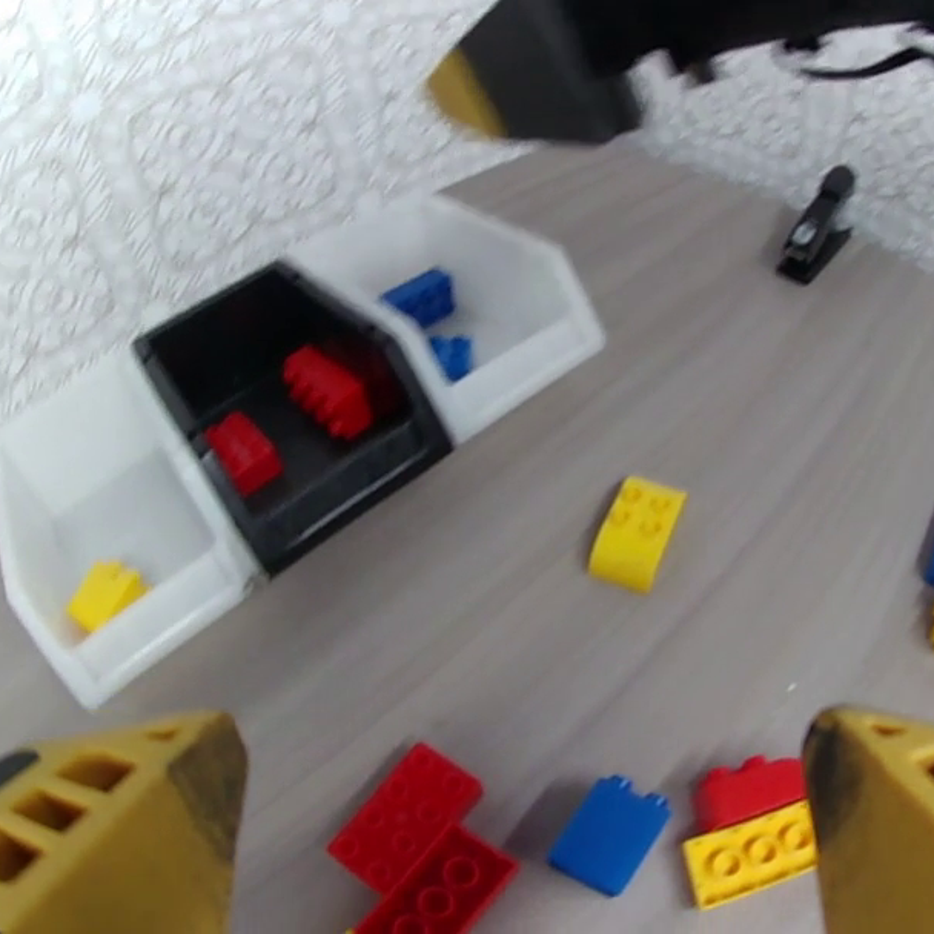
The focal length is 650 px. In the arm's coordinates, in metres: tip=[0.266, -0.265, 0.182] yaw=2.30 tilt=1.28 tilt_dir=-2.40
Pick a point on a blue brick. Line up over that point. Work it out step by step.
Blue brick: pixel (607, 834)
Spot straight below the gripper: (536, 878)
Offset right in the image ≈ 0.026 m
Offset up in the image ≈ 0.013 m
Image right, in the arm's axes = (cos(yaw), sin(yaw)) = (cos(2.30), sin(2.30)) = (-0.666, 0.746)
Image up, in the arm's axes = (-sin(yaw), cos(yaw)) = (-0.746, -0.666)
Move = offset right × image right + offset up × image up = 0.026 × (-0.666, 0.746) + 0.013 × (-0.746, -0.666) = (-0.027, 0.011) m
New position = tip + move = (0.266, -0.265) + (-0.027, 0.011) = (0.239, -0.254) m
Distance to move = √((-0.027)² + 0.011²) = 0.029 m
Lined up to begin with (within 0.02 m)? 0.029 ≥ 0.02, so no
